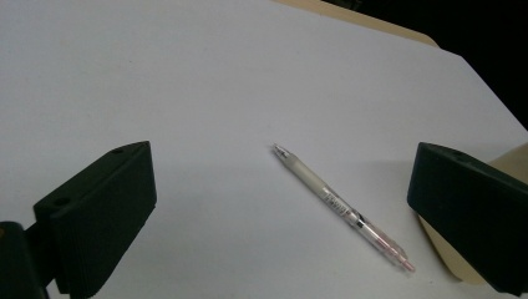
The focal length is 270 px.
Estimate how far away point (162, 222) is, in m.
0.17
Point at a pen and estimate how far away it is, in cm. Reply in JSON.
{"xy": [376, 237], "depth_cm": 21.5}
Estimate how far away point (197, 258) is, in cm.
16.4
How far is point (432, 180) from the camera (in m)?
0.09
